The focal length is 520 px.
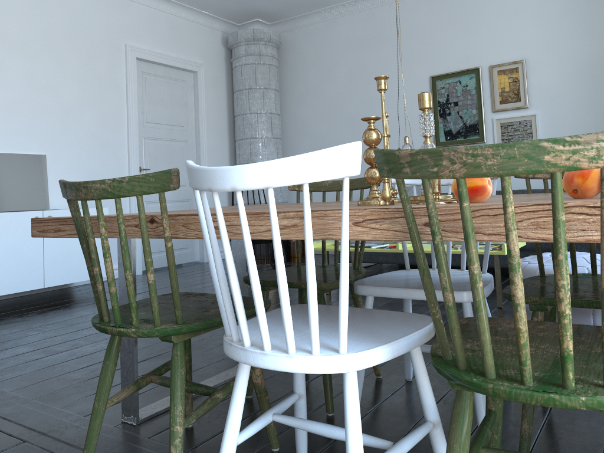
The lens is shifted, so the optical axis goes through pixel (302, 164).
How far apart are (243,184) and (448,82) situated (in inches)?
203

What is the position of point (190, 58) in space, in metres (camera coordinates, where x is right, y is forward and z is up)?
(-1.37, 6.40, 1.30)

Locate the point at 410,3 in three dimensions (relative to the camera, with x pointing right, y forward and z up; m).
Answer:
(1.26, 6.02, 1.87)

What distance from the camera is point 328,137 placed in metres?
6.61

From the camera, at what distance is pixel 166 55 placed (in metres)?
6.04

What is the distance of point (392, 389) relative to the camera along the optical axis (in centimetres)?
197

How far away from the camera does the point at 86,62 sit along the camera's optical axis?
5.20 m

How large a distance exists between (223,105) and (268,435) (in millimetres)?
5607

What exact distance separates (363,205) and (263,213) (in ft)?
1.21

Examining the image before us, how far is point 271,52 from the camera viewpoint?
6694 mm

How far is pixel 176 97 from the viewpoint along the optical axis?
6.23 metres

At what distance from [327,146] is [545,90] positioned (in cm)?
260

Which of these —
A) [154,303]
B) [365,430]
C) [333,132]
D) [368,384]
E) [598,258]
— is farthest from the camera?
[333,132]

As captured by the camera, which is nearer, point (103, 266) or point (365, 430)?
point (365, 430)

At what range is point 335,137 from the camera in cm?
655

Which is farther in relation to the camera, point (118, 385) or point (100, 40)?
point (100, 40)

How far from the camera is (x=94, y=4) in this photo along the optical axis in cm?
533

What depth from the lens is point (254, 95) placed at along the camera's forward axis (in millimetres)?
6564

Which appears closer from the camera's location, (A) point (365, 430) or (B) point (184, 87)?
(A) point (365, 430)

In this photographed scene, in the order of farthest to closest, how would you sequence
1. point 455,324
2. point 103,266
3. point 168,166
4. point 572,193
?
point 168,166 > point 103,266 > point 572,193 > point 455,324

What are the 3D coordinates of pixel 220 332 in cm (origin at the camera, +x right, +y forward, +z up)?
(-46, 295, -95)

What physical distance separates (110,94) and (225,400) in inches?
165

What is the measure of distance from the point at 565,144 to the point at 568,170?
0.12 ft
